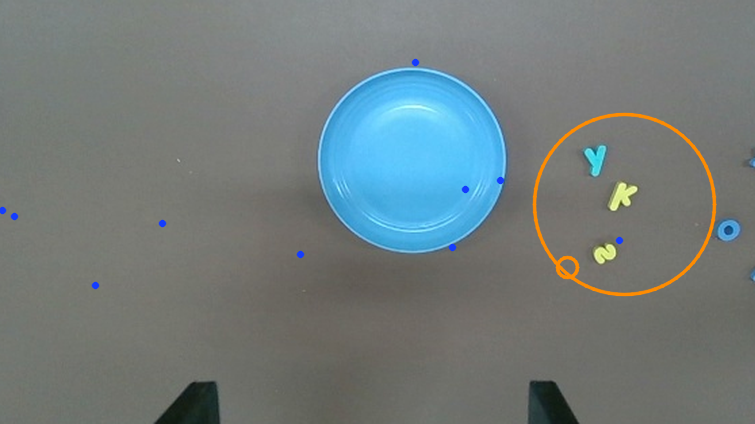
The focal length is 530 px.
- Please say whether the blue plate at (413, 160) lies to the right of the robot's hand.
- Yes.
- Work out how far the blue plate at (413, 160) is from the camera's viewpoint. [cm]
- Approximately 56.8 cm.
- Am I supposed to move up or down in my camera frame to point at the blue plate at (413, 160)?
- It has to go up to point at the blue plate at (413, 160).
